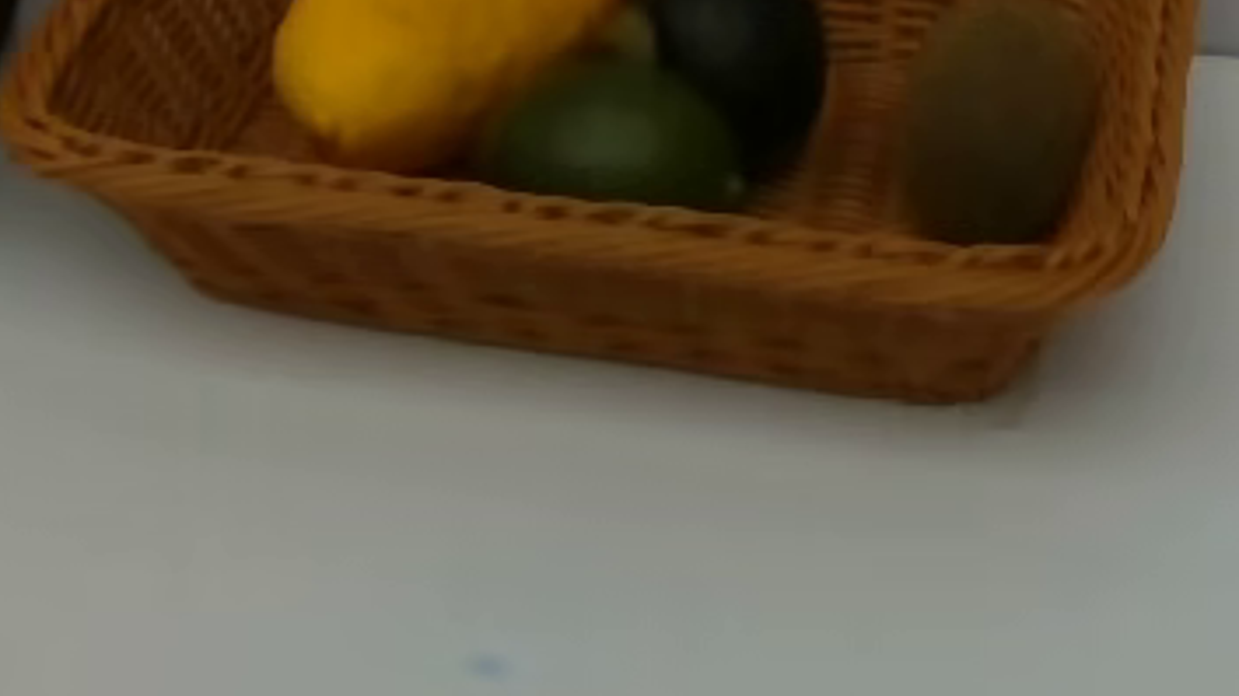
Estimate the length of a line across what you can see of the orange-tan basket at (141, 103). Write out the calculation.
True size ≈ 29.7 cm
Edges: (41, 28), (1182, 155)
Apparent size = √((1182 - 41)² + (155 - 28)²) = 1148 px
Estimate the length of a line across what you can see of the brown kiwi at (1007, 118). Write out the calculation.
True size ≈ 5.0 cm
Edges: (908, 118), (1093, 118)
Apparent size = 1093 - 908 = 185 px
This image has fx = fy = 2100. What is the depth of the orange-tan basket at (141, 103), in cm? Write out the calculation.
Depth = focal length × true size / apparent size = 2100 × 29.7 / 1148 = 54.3 cm
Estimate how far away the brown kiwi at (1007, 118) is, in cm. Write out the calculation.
Depth = focal length × true size / apparent size = 2100 × 5.0 / 185 = 56.8 cm
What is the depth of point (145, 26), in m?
0.59
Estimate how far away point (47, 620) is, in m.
0.50
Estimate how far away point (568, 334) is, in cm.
55.3
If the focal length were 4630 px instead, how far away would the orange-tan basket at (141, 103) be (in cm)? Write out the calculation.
Depth = focal length × true size / apparent size = 4630 × 29.7 / 1148 = 119.8 cm
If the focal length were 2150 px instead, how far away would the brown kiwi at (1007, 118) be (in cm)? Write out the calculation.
Depth = focal length × true size / apparent size = 2150 × 5.0 / 185 = 58.1 cm
